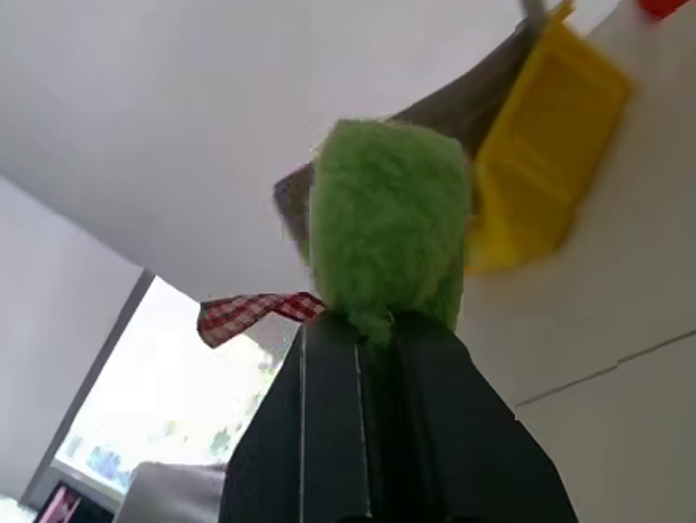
Compute the depth of the lime-green tag at (388, 236) in camera coordinates. I need it in mm. Format: JSON
=> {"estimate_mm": 90}
What is the depth value of pixel (605, 372)? I need it in mm. Format: JSON
=> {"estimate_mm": 295}
Give an estimate of the distance between the lime-green tag at (388, 236) and pixel (308, 355). I need it in mm. Format: JSON
=> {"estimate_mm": 22}
